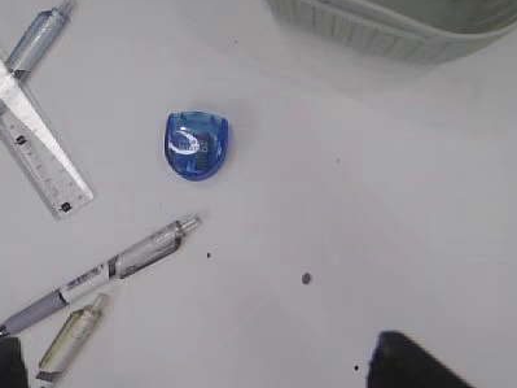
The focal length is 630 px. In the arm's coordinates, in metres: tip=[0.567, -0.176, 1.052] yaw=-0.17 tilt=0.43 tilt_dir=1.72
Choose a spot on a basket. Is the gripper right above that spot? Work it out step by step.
Basket: at (382, 11)
Spot straight below the gripper: (246, 254)
Gap right in the picture ≈ 0.064 m
Gap up in the picture ≈ 0.114 m
Picture right, in the arm's axes = (cos(yaw), sin(yaw)) = (cos(-0.17), sin(-0.17)) = (0.986, -0.169)
Picture up, in the arm's axes = (-sin(yaw), cos(yaw)) = (0.169, 0.986)
Move = gap right · picture right + gap up · picture up = 0.064 · (0.986, -0.169) + 0.114 · (0.169, 0.986) = (0.082, 0.102) m
New position = tip + move = (0.567, -0.176) + (0.082, 0.102) = (0.649, -0.074) m
Length of the move = √(0.082² + 0.102²) = 0.131 m
Lined up (within 0.02 m)? 0.131 ≥ 0.02, so no
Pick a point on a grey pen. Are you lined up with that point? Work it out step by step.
Grey pen: at (166, 240)
Spot straight below the gripper: (246, 254)
Gap right in the picture ≈ -0.048 m
Gap up in the picture ≈ 0.008 m
Picture right, in the arm's axes = (cos(yaw), sin(yaw)) = (cos(-0.17), sin(-0.17)) = (0.986, -0.169)
Picture up, in the arm's axes = (-sin(yaw), cos(yaw)) = (0.169, 0.986)
Move = gap right · picture right + gap up · picture up = -0.048 · (0.986, -0.169) + 0.008 · (0.169, 0.986) = (-0.046, 0.016) m
New position = tip + move = (0.567, -0.176) + (-0.046, 0.016) = (0.521, -0.160) m
Length of the move = √((-0.046)² + 0.016²) = 0.049 m
Lined up (within 0.02 m)? 0.049 ≥ 0.02, so no
